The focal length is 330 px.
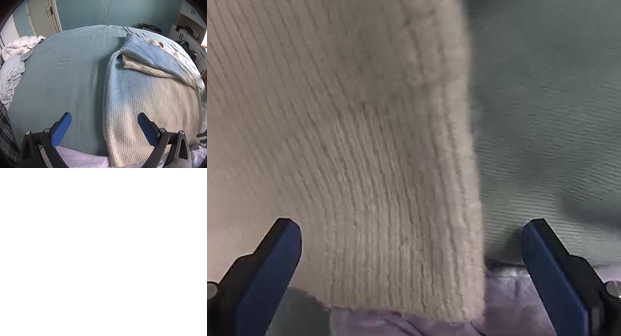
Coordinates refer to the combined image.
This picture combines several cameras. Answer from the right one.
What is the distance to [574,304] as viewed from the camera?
0.225ft

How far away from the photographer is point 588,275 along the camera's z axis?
0.246 ft

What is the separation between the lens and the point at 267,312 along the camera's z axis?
0.077 metres

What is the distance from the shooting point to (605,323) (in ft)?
0.202

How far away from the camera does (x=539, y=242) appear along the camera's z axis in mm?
90

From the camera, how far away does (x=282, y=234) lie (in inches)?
3.74
